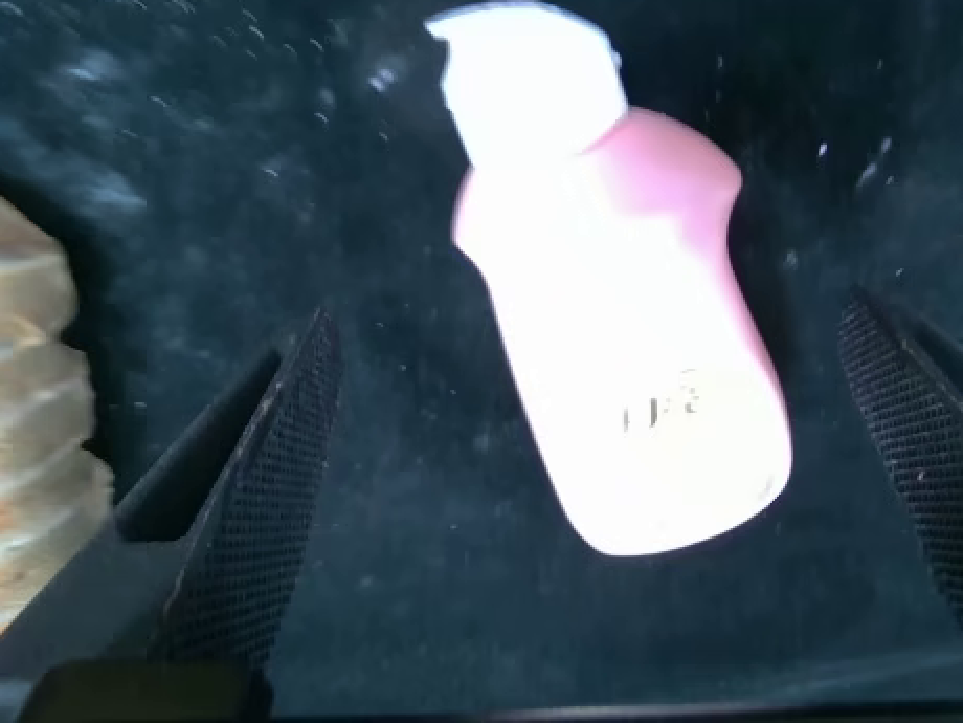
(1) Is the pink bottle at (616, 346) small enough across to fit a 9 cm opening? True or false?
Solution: True.
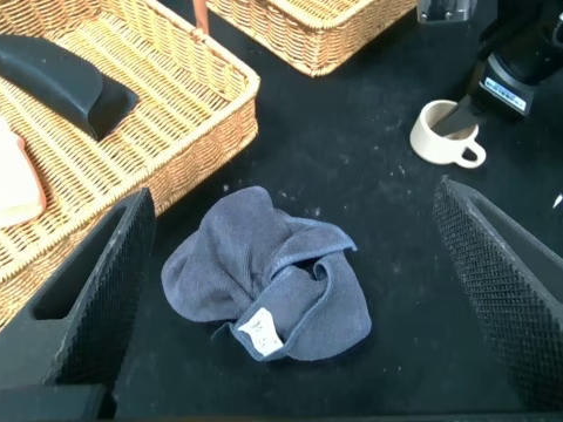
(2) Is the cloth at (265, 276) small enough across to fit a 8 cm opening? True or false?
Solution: False.
